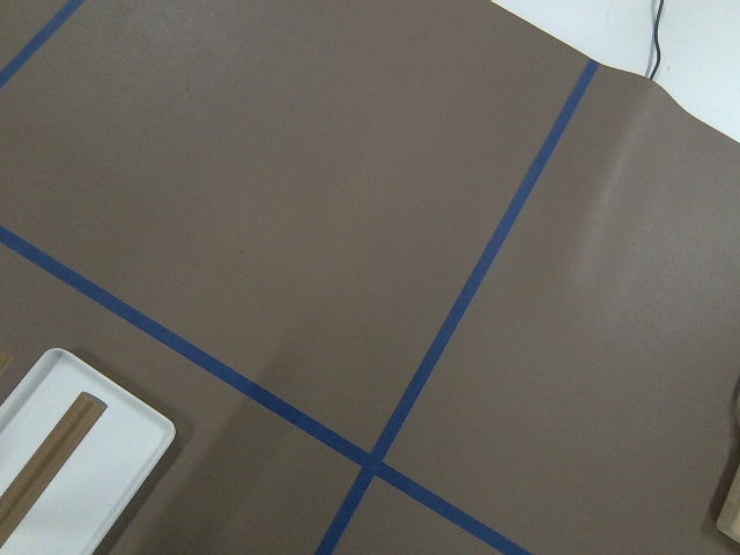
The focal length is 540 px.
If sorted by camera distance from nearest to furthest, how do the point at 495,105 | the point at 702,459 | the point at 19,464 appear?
the point at 19,464, the point at 702,459, the point at 495,105

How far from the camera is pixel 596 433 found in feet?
1.299

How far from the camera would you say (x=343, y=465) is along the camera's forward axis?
0.372m

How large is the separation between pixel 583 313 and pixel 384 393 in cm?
16.8

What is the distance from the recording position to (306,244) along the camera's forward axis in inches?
16.12

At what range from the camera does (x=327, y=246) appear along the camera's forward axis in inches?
16.17

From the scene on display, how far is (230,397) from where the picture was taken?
37.6 centimetres

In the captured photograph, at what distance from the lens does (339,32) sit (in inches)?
18.11

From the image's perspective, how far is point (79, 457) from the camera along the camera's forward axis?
1.168ft

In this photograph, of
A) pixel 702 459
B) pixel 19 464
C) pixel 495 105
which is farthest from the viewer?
pixel 495 105

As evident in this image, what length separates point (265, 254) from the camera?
0.404 m

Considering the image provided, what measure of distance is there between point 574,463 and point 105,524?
0.322m

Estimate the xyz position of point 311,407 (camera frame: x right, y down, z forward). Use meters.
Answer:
(-0.042, 0.090, 0.380)

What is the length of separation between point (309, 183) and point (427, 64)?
0.495 ft

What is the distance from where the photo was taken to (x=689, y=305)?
42.9 centimetres

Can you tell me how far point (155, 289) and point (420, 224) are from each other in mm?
204

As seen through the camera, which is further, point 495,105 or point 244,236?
point 495,105

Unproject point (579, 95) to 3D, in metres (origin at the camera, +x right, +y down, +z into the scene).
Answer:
(0.183, -0.162, 0.469)

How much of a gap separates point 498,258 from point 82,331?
12.23 inches

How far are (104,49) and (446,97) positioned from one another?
0.926ft

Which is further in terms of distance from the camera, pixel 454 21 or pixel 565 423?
pixel 454 21

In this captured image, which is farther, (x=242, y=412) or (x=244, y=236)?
(x=244, y=236)

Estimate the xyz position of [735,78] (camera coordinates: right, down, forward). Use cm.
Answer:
(42.4, -23.5, 62.0)
